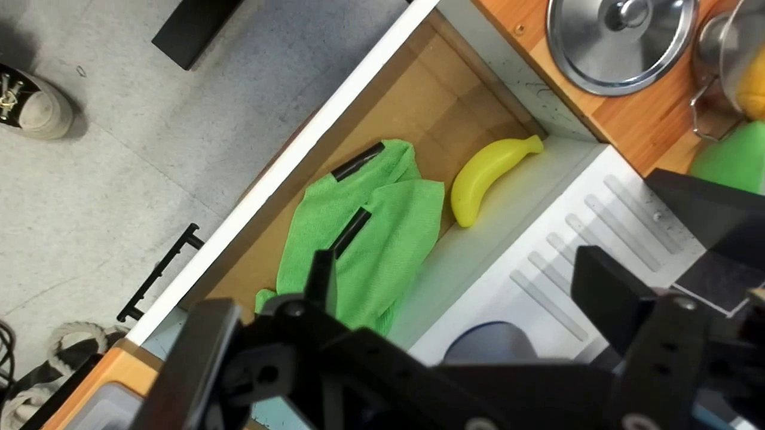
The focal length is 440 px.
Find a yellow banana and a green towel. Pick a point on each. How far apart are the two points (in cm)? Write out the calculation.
Yellow banana: at (503, 154), depth ≈ 36.8 cm
Green towel: at (386, 189), depth ≈ 36.0 cm
Gap across the image ≈ 10.3 cm
Depth gap = 36.8 - 36.0 = 0.8 cm
Total distance = sqrt(gap across the image^2 + depth gap^2) = sqrt(10.3^2 + 0.8^2) = 10.3 cm
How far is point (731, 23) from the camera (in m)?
0.27
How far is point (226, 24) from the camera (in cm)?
79.0
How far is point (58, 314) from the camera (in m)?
0.90
